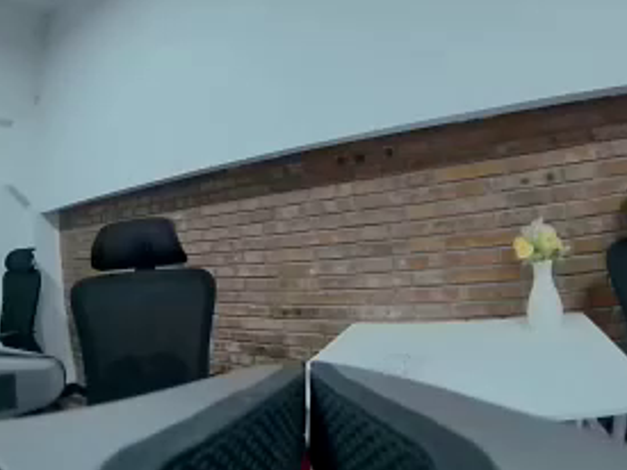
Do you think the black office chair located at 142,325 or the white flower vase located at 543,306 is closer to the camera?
The white flower vase.
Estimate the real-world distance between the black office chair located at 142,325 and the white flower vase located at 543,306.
128.4 cm.
